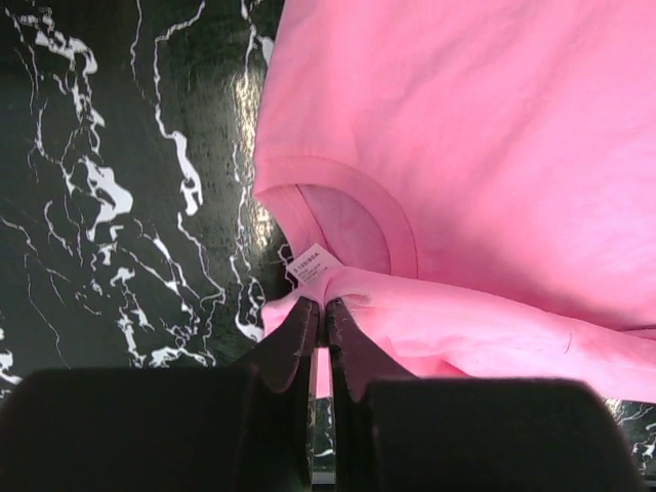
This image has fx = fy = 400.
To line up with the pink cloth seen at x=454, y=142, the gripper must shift right.
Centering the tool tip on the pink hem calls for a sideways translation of 1.1 inches to the left.
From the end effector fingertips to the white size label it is 4.4 inches.
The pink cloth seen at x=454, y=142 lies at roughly 8.7 inches from the camera.
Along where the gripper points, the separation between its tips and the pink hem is 3.7 inches.
